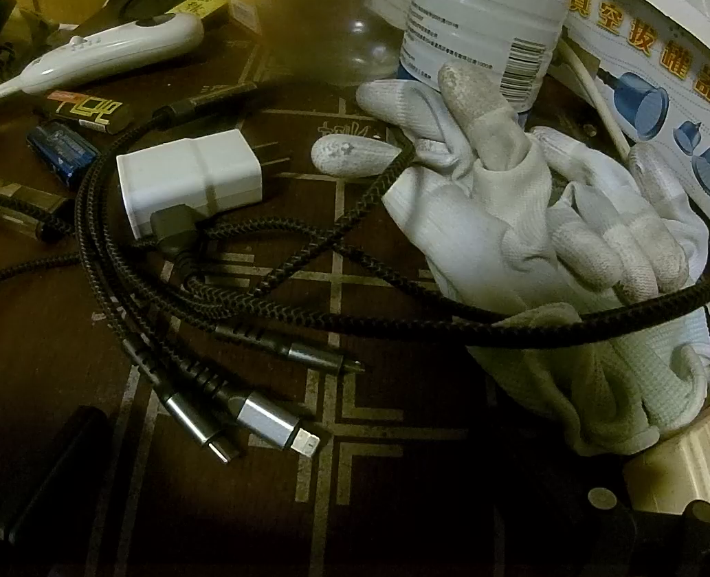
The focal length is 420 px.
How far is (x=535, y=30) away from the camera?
0.12 metres

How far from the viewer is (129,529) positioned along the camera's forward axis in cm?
7.9

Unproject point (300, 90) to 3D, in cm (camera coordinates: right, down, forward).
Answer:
(-2.5, -10.2, 19.9)

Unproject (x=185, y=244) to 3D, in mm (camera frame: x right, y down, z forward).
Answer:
(-50, -13, 118)

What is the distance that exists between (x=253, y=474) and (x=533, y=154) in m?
0.13

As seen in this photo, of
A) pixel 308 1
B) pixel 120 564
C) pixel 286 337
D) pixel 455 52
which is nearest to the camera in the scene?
pixel 120 564

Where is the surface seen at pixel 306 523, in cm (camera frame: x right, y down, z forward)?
(-1.0, 5.6, 8.9)

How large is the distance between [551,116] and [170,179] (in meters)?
0.21

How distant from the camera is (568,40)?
18.8cm

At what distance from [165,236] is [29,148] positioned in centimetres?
12.2

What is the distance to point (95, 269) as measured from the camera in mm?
110

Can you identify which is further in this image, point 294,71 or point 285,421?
point 294,71

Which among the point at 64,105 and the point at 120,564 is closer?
the point at 120,564

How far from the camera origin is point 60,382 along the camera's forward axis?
0.315ft

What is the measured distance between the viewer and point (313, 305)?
12.6 cm

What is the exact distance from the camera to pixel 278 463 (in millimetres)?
97

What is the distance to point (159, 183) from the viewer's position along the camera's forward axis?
0.12 meters

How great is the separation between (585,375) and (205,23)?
0.29m

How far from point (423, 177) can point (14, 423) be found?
0.15 m

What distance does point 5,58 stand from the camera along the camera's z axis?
0.669 feet

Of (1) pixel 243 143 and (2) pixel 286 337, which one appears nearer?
(2) pixel 286 337

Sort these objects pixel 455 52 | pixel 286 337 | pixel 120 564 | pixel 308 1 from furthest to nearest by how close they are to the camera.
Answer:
pixel 308 1, pixel 455 52, pixel 286 337, pixel 120 564
